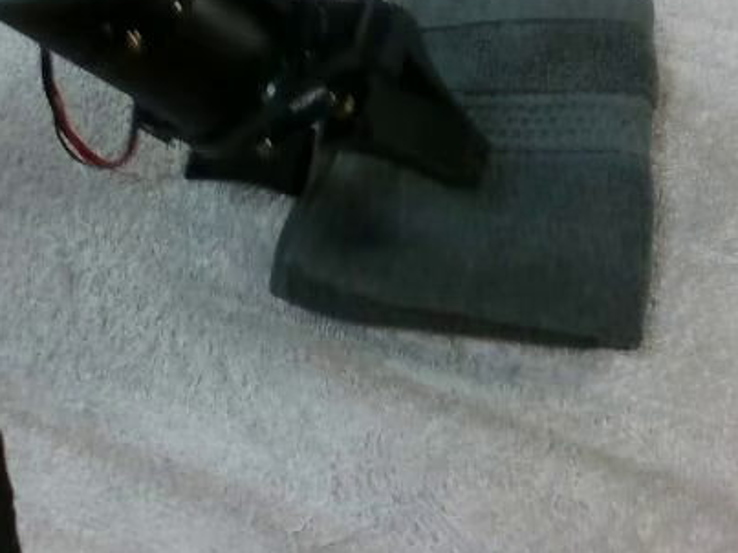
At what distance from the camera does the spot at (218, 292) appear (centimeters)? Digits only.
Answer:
48.9
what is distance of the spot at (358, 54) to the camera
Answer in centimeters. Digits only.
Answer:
36.9
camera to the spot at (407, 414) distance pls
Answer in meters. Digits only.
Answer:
0.450
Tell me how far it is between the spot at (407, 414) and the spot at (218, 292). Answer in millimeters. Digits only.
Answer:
102
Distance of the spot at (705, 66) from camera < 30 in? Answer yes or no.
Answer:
Yes.
